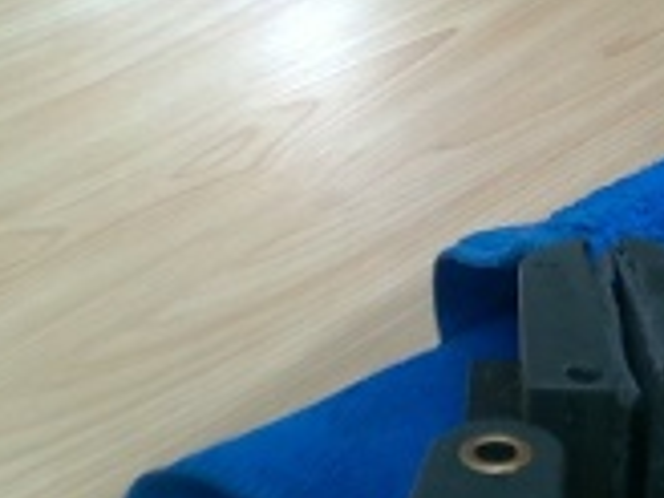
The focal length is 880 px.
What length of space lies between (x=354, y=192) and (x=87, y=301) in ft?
0.29

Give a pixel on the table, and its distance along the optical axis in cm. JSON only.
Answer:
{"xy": [325, 30], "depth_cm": 36.8}

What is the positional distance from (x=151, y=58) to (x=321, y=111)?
0.07 meters

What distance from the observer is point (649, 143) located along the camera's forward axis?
309 mm

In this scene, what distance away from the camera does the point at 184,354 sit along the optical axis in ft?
0.87

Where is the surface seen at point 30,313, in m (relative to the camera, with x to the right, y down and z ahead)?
(-0.085, 0.019, 0.279)

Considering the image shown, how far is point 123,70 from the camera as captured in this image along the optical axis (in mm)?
356

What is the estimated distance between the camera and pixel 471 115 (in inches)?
12.82

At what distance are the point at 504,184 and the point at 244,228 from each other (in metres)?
0.09

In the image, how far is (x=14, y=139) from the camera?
333 millimetres

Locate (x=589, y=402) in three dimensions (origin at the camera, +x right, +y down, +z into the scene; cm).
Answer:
(2.3, 1.4, 7.5)

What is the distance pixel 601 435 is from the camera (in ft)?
0.24

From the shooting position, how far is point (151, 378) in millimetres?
259

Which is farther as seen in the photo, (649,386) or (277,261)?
(277,261)

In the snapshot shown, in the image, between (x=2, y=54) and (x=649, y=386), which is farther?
(x=2, y=54)

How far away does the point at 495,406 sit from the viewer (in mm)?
88

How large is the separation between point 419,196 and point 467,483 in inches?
9.29

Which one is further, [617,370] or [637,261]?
[637,261]
